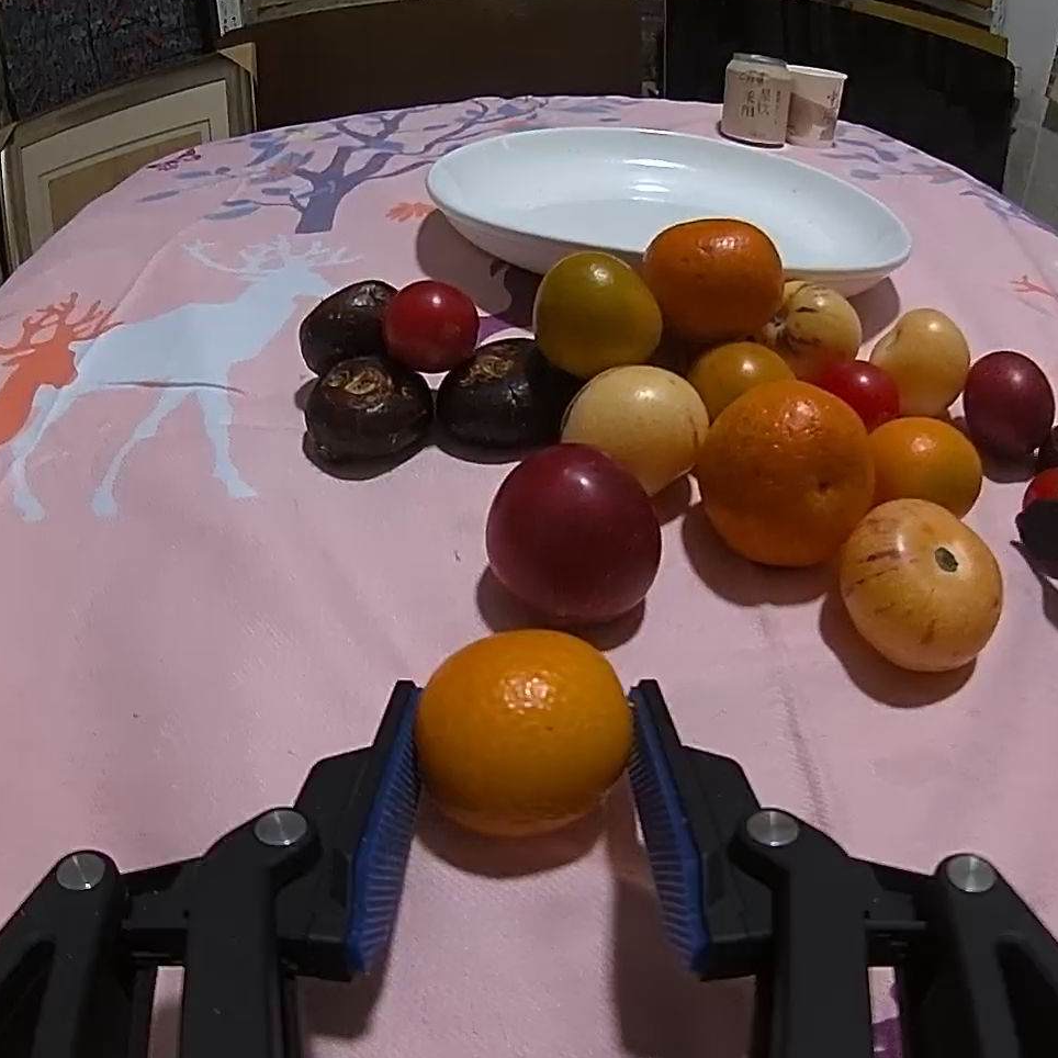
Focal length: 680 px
> Does nudging the red tomato seen at (865, 389) toward the right edge of the picture mean closing in on the small red fruit seen at (432, 319) sideways? Format: JSON
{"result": "no"}
> Measuring horizontal pixel position from the image's left edge, is the red tomato seen at (865, 389) farther from that edge than the small red fruit seen at (432, 319)? Format: JSON
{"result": "yes"}
